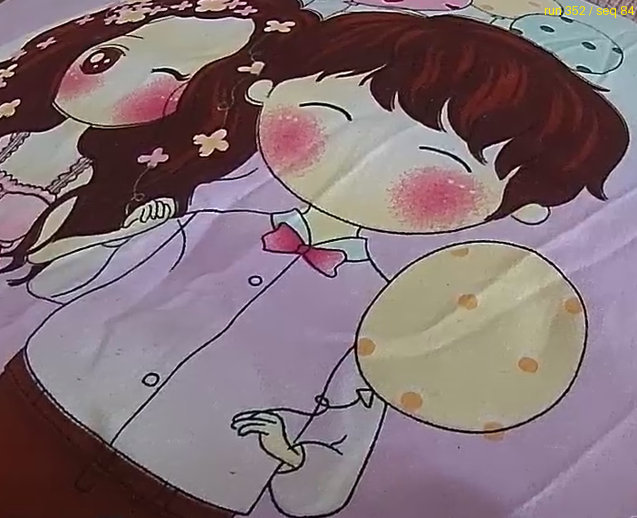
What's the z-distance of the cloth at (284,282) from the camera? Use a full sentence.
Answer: In camera coordinates, the cloth at (284,282) has a depth of 16 centimetres.
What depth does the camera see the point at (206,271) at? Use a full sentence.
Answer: The distance from the camera to the point at (206,271) is 16 centimetres.
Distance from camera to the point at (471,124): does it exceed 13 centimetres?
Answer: yes
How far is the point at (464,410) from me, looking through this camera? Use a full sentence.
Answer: The range from the camera to the point at (464,410) is 13 centimetres.
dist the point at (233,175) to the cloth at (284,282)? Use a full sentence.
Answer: Going straight from the point at (233,175) to the cloth at (284,282) covers 5 centimetres.
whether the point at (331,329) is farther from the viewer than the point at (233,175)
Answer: no
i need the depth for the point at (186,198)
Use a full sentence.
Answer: From where the picture was taken, the point at (186,198) is about 18 centimetres away.
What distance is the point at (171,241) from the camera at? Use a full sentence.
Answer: The camera is separated from the point at (171,241) by 17 centimetres.
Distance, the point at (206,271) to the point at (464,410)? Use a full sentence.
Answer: Taking depth into account, the point at (206,271) and the point at (464,410) are 8 centimetres apart.
